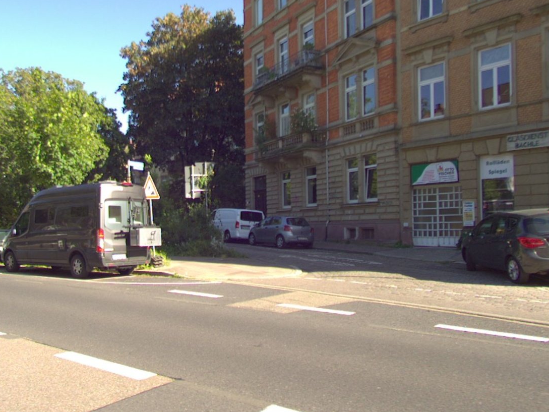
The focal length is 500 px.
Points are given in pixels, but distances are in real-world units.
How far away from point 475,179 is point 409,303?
12122 millimetres

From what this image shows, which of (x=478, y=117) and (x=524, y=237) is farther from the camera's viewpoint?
(x=478, y=117)

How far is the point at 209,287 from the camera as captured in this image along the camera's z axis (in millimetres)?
10725

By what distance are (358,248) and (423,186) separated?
12.0ft

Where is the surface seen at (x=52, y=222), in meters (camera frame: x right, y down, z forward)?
(-6.72, 0.48, 14.43)

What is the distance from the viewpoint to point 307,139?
2598 centimetres

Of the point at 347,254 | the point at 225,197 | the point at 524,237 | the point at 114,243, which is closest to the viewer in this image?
the point at 524,237

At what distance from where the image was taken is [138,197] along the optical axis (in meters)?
14.8

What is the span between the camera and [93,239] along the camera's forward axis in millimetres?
13305

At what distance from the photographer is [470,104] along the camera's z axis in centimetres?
2013

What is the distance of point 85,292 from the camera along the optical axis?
9.89m

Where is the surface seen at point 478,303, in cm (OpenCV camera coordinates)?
(340, 162, 914)

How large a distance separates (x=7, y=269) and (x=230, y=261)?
7.29m

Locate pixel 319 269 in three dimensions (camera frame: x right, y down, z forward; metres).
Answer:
(1.25, 1.77, 14.82)

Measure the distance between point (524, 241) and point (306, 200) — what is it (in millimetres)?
16364

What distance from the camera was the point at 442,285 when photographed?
11.3 m

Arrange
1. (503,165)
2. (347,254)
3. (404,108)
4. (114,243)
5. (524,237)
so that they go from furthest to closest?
(404,108) > (503,165) > (347,254) > (114,243) > (524,237)

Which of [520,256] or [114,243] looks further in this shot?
[114,243]

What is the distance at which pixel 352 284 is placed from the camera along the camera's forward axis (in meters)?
11.7

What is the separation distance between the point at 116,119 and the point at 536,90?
2293 centimetres

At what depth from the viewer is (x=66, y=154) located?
1876 cm

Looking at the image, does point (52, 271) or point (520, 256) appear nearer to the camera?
point (520, 256)

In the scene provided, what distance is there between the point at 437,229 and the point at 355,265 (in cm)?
766
